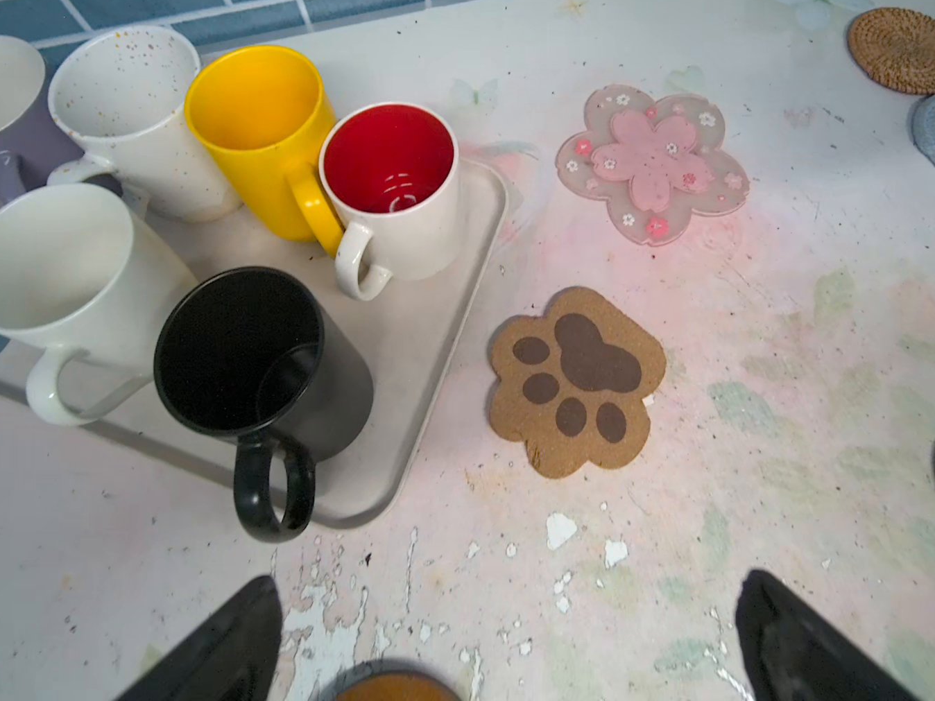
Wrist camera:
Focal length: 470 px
Hey, can you tell whether the gripper is left or right of the black mug at pixel (248, 359) in this picture?
A. right
B. left
Answer:
A
The tray at pixel (442, 316) stays put; if you carried the black mug at pixel (248, 359) there, would you move it right or left across the image?
A. right
B. left
Answer:
A
